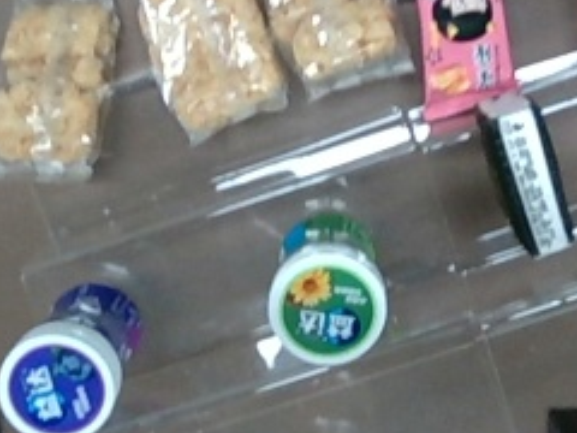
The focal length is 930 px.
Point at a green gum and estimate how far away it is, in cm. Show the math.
Position in the image: (330, 292)
Edge pixels: (268, 309), (380, 272)
Size in the image = sqrt((380 - 268)^2 + (309 - 272)^2) = 118 px
Actual size ≈ 5.5 cm
Depth = focal length * actual size / size in the image = 930 * 5.5 / 118 = 43.3 cm
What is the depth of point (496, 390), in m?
0.604
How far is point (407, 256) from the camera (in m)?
0.595
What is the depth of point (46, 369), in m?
0.432
